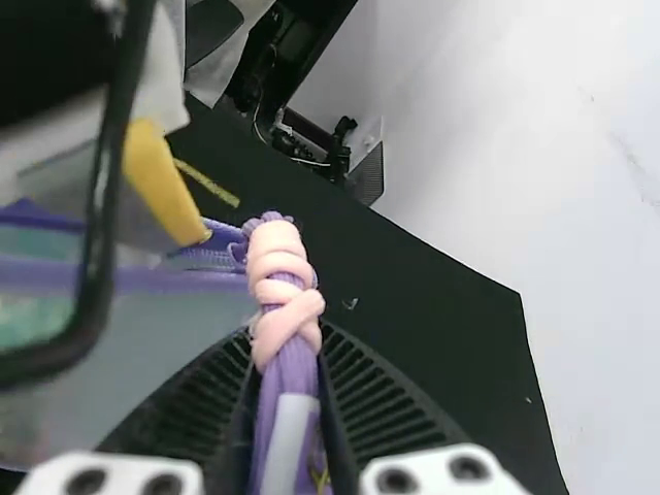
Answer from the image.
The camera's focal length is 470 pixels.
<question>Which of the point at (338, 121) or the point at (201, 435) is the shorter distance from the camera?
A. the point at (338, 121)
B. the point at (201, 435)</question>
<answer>B.</answer>
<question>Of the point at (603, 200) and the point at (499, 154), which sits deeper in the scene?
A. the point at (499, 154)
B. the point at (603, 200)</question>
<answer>A.</answer>
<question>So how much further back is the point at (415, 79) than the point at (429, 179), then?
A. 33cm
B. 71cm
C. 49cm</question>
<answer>A.</answer>
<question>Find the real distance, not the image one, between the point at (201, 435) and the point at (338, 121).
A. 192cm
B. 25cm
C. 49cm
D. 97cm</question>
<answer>A.</answer>
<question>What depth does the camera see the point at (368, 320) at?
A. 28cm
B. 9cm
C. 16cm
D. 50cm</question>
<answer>D.</answer>
